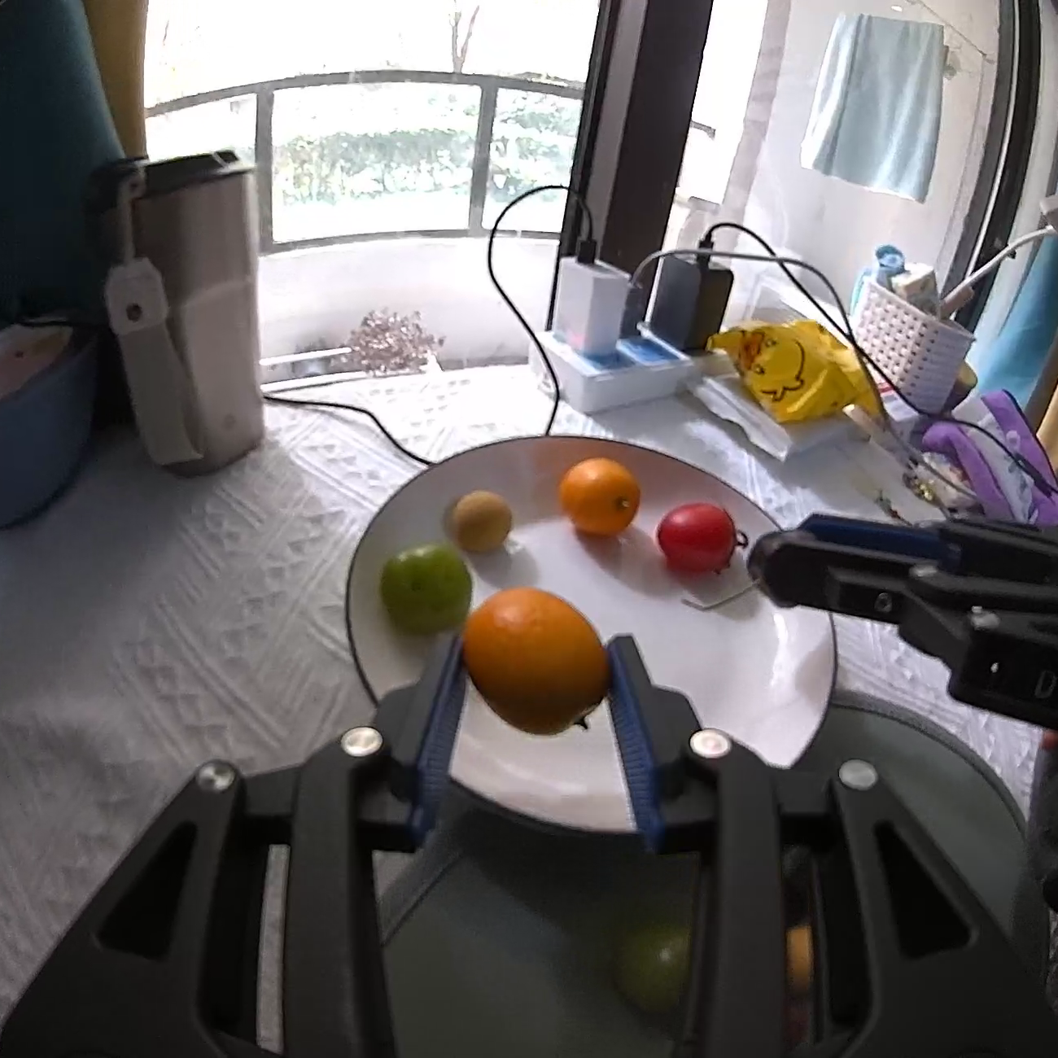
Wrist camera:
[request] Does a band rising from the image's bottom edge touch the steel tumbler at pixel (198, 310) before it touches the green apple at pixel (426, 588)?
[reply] No
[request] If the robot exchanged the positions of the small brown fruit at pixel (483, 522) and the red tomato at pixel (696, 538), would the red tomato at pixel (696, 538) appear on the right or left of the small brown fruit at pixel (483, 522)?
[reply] Left
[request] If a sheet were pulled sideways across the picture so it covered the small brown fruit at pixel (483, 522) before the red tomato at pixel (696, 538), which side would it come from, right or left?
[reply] Left
